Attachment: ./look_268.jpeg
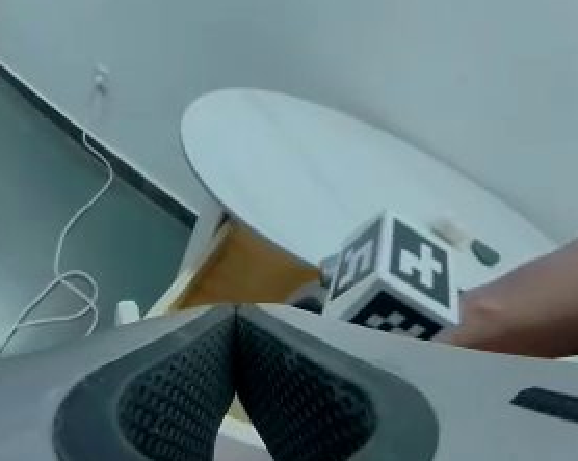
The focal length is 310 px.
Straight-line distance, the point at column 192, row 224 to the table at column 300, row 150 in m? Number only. 0.877
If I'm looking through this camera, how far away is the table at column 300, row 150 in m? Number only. 0.524
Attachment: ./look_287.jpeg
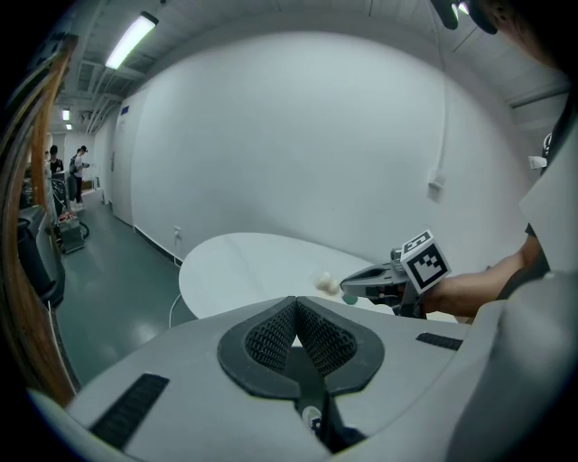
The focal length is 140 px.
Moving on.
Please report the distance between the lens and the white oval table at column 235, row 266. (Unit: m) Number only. 0.420
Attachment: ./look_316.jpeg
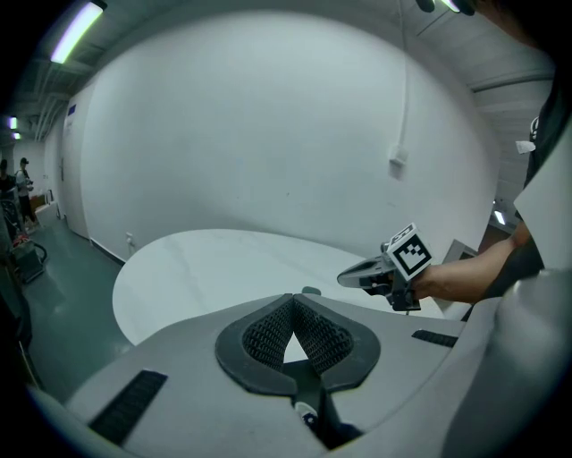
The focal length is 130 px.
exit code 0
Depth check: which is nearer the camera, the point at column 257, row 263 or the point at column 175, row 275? point at column 175, row 275
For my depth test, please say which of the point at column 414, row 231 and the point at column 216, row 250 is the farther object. point at column 216, row 250
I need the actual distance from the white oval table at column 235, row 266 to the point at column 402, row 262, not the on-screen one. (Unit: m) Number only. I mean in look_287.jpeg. 0.439
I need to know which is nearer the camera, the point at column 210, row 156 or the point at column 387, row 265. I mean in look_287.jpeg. point at column 387, row 265
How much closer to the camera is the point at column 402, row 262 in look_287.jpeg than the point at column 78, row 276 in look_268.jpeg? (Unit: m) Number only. 0.748
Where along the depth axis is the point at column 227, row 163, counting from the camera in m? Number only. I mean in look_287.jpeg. 0.775
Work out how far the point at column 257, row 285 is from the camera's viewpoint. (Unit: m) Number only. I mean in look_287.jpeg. 0.376
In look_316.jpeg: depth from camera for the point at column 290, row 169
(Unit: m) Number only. 0.605
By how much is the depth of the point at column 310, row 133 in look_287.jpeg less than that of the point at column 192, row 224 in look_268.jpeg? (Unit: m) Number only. 0.652
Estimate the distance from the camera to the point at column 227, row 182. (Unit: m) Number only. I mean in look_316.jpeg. 0.617
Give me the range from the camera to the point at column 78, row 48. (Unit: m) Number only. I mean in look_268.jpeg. 1.032
